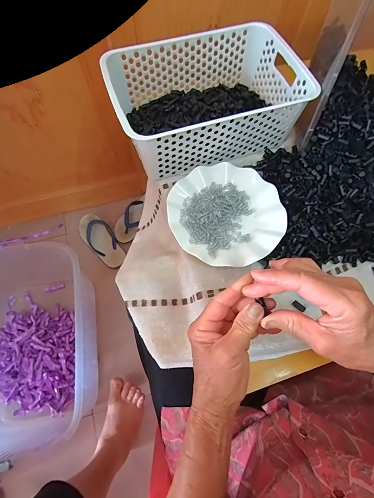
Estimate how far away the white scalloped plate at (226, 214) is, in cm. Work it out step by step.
Edges: (166, 214), (287, 214)
Physical span ≈ 19.7 cm
Span in the image = 287 - 166 = 121 px
Focal length ≈ 260 px
Distance = focal length * physical span / span in the image = 260 * 19.7 / 121 = 42.3 cm
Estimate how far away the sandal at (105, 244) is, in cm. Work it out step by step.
Edges: (81, 218), (123, 263)
Physical span ≈ 22.1 cm
Span in the image = sqrt((123 - 81)^2 + (263 - 218)^2) = 62 px
Distance = focal length * physical span / span in the image = 260 * 22.1 / 62 = 92.7 cm
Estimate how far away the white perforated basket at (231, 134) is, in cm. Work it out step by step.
Edges: (118, 122), (305, 65)
Physical span ≈ 34.1 cm
Span in the image = sqrt((305 - 118)^2 + (122 - 65)^2) = 195 px
Distance = focal length * physical span / span in the image = 260 * 34.1 / 195 = 45.5 cm
